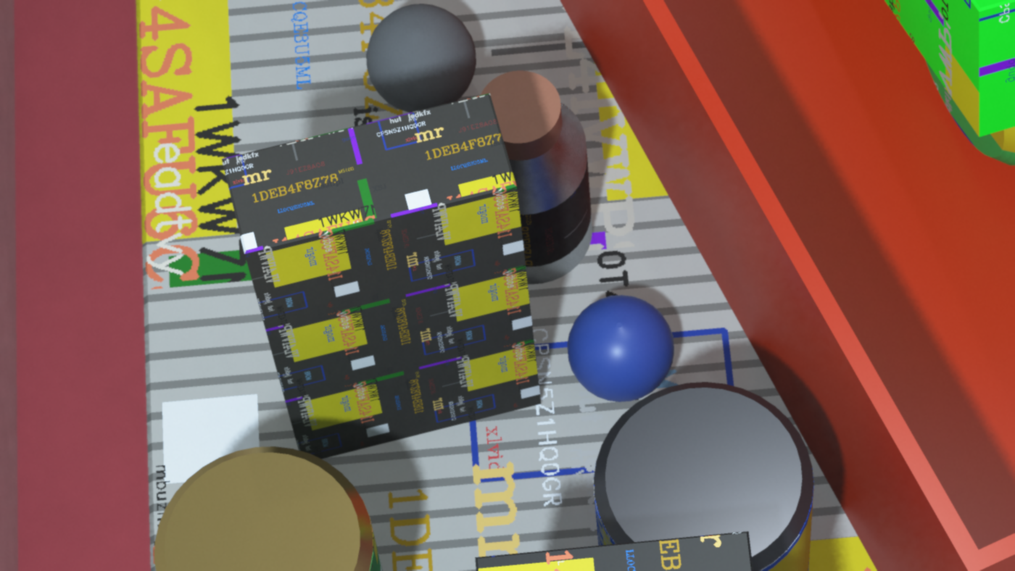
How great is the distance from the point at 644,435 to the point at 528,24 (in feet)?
0.845

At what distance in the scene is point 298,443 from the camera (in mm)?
1256

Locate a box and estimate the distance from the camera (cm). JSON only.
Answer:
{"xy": [390, 275], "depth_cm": 115.7}

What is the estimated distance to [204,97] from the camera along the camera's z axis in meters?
1.346

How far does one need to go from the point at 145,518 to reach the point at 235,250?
97.6 cm

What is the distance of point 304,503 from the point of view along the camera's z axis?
1.146m

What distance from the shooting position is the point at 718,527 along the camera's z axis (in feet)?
3.722

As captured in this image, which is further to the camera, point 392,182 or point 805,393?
point 805,393

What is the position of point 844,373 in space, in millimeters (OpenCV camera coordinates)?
(115, 30, 1161)

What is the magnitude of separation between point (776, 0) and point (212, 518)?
0.346 m

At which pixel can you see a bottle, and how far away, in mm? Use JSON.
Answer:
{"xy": [545, 172], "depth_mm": 1236}

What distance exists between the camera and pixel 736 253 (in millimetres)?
1244

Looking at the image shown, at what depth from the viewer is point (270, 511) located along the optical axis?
45.11 inches

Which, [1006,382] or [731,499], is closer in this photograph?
[731,499]

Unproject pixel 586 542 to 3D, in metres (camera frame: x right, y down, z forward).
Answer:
(0.029, 0.095, 1.253)

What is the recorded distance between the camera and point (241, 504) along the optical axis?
1148mm

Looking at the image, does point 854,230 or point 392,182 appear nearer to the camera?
point 392,182

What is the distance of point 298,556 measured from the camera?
113.8cm

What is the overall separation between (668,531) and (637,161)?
22.9 cm
